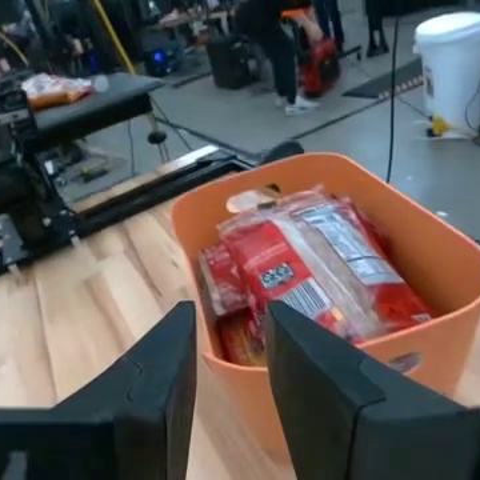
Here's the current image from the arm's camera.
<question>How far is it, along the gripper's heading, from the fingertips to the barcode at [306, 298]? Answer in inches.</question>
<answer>Still 7 in.</answer>
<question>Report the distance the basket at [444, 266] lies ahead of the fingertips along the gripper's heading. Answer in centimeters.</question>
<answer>Around 17 cm forward.</answer>
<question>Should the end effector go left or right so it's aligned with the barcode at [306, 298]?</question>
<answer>My answer: right.</answer>
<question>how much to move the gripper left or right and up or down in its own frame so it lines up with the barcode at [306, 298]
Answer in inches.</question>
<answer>Move 3 in right and 3 in down.</answer>
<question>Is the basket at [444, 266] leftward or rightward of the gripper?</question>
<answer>I'm going with right.</answer>
